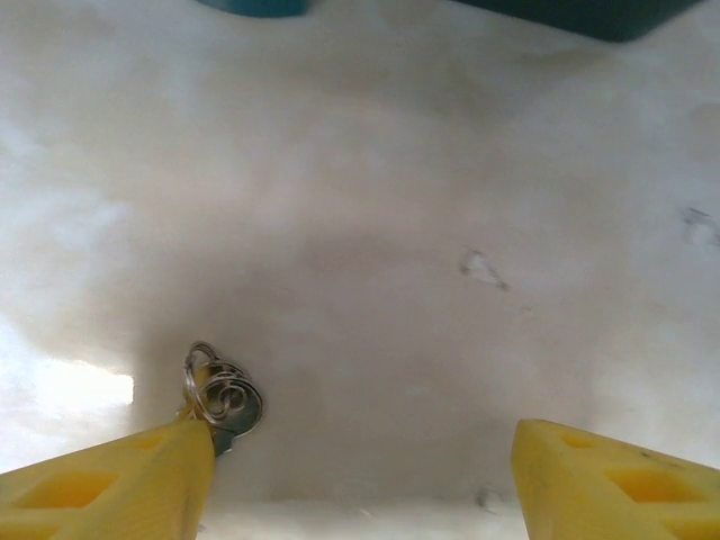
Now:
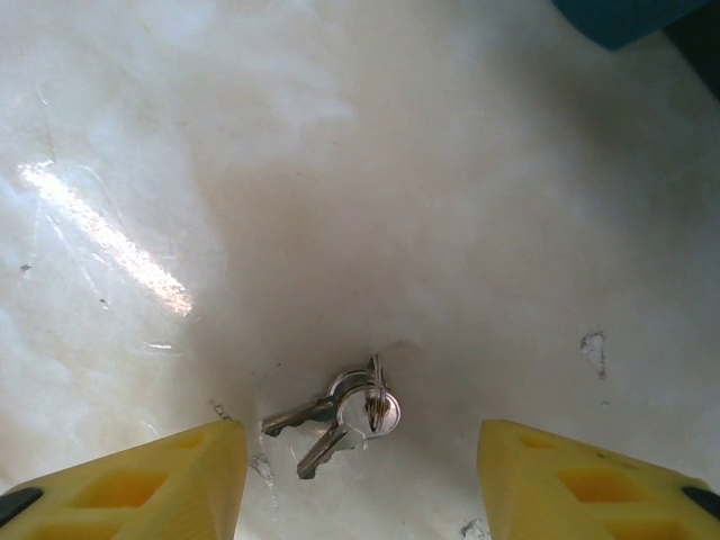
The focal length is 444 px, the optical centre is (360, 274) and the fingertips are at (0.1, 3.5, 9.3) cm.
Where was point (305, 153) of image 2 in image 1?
[110, 263]
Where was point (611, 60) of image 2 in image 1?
[313, 22]
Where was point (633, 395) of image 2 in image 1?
[546, 286]
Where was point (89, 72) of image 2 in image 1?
out of view
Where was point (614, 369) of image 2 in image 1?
[511, 275]
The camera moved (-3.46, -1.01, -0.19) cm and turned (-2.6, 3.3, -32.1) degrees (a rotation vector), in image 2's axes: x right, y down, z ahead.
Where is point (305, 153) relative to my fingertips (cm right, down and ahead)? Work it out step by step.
Match in image 1: (110, 263)
Lens distortion: small
Corrected for the turn = (110, 263) rotated by (2.6, -3.3, 32.1) degrees = (126, 99)
Shift in x = 126 - 305 = -179 px
Pixels from centre = 126 - 360 = -234 px
Depth = (focal length × move right - pixels from centre × move ahead) / shift = (444 × (-3.46) - (-234) × (-0.19)) / (-179) = (-1536.24 - 44.46) / (-179) = -1580.7 / (-179) = 8.8 cm
Right of the camera = (x - centre x) × depth / focal length = (305 - 360) × 8.8 / 444 = -1.1 cm
Down from the camera = (y - centre y) × depth / focal length = (153 - 274) × 8.8 / 444 = -2.4 cm
From the fingertips = (right, down, depth) - fingertips = (-1.1, -2.4, 8.8) - (0.1, 3.5, 9.3) = (-1.2, -5.9, -0.5) cm
Is that point where the fingertips would close? no
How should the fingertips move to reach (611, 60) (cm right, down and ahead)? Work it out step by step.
Match in image 1: (313, 22)
Lens distortion: small
Corrected for the turn = (313, 22) rotated by (2.6, -3.3, 32.1) degrees = (438, 3)
Shift in x = 438 - 611 = -173 px
Pixels from centre = 438 - 360 = 78 px
Depth = (focal length × move right - pixels from centre × move ahead) / shift = (444 × (-3.46) - 78 × (-0.19)) / (-173) = (-1536.24 - (-14.82)) / (-173) = -1521.42 / (-173) = 8.8 cm
Right of the camera = (x - centre x) × depth / focal length = (611 - 360) × 8.8 / 444 = 5.0 cm
Down from the camera = (y - centre y) × depth / focal length = (60 - 274) × 8.8 / 444 = -4.2 cm
From the fingertips = (right, down, depth) - fingertips = (5.0, -4.2, 8.8) - (0.1, 3.5, 9.3) = (4.9, -7.7, -0.5) cm
Is that point where the fingertips would close? no
